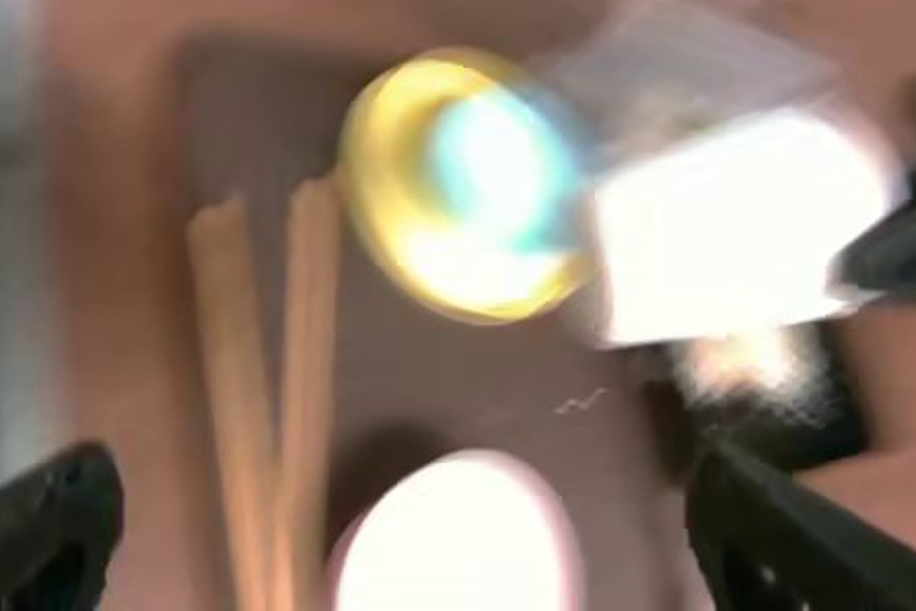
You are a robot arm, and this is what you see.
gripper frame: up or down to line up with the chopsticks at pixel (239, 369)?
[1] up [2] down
[2] down
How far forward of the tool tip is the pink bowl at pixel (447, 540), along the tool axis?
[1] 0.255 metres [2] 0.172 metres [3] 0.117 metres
[2] 0.172 metres
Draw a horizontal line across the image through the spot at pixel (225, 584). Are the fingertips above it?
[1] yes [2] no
[1] yes
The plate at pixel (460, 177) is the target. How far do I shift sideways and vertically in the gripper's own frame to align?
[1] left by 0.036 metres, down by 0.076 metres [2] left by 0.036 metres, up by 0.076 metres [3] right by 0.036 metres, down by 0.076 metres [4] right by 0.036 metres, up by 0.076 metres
[3] right by 0.036 metres, down by 0.076 metres
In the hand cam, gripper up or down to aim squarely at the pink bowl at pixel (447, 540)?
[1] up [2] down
[2] down
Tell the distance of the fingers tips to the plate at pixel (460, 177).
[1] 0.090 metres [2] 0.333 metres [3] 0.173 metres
[2] 0.333 metres
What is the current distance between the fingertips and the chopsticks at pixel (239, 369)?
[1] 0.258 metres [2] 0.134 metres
[1] 0.258 metres
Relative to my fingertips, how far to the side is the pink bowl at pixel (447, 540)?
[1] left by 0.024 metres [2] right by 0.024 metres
[2] right by 0.024 metres
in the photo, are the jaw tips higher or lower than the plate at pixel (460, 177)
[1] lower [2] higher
[1] lower
